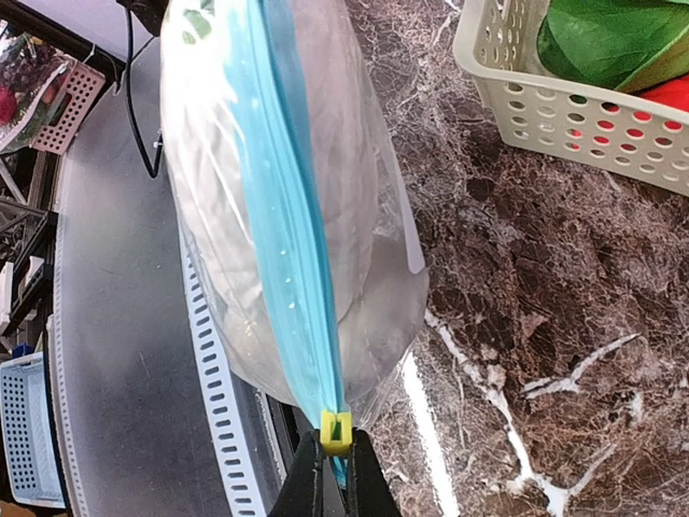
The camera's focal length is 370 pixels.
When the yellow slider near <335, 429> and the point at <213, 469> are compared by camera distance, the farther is the point at <213, 469>.
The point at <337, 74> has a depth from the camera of 2.8 in.
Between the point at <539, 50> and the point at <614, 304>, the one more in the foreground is the point at <614, 304>.
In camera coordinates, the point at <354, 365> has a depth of 3.7 in.
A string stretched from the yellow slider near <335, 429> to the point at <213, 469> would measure 9.5 in.
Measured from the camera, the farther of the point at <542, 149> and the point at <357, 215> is the point at <542, 149>.
